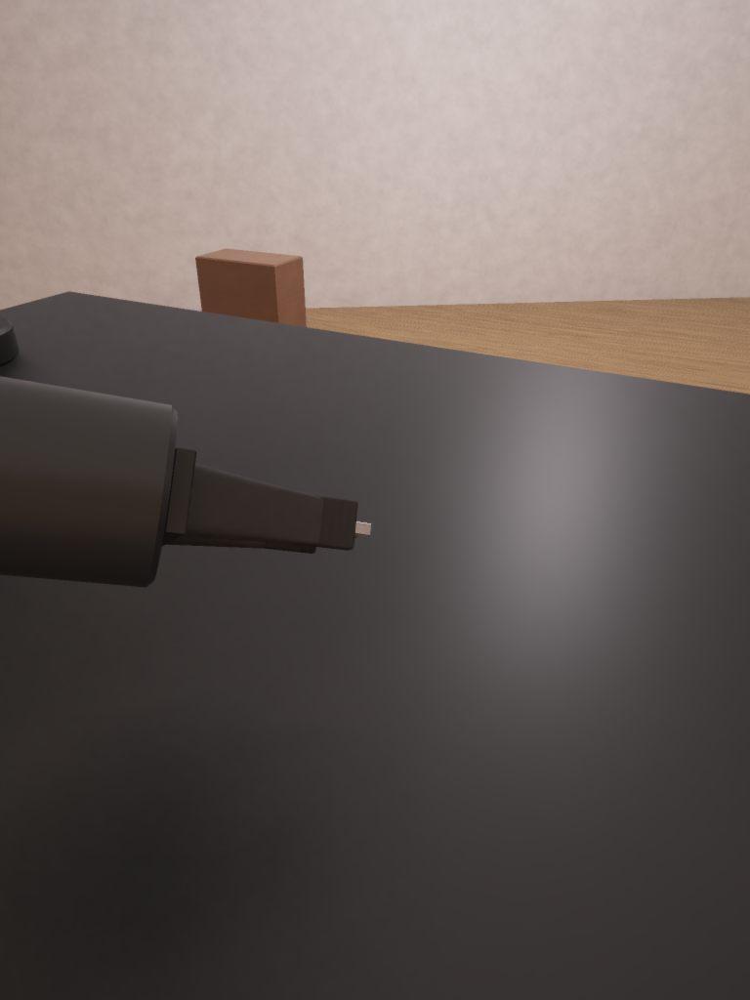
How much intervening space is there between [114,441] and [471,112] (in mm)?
3387

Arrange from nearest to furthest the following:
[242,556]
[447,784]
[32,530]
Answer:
1. [32,530]
2. [447,784]
3. [242,556]

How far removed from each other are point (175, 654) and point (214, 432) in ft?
0.880

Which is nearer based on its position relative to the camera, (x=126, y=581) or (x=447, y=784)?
(x=126, y=581)

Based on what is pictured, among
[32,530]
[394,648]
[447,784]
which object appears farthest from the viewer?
[394,648]

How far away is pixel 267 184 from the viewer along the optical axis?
3.170 metres

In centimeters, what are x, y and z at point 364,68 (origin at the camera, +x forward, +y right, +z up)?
(298.3, -4.3, 180.7)

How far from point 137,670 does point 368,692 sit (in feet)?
0.367

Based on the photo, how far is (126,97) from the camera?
296.5 cm

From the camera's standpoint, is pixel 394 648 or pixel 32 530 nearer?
pixel 32 530

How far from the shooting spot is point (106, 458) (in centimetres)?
18.7

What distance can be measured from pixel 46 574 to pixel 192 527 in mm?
41

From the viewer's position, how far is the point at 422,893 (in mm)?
245

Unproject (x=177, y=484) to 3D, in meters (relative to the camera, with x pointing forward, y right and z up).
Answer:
(0.197, -0.055, 0.004)

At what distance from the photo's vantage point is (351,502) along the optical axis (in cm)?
25.0

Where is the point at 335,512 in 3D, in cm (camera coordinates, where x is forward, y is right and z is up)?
(24.8, -1.4, -0.4)

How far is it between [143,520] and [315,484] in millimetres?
314

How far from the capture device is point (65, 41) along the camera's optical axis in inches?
112.39

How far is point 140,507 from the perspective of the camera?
18.8cm

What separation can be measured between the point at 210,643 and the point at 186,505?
0.178 meters

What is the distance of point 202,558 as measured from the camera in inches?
16.65

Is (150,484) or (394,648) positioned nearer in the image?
(150,484)

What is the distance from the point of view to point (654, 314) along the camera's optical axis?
3.323 m
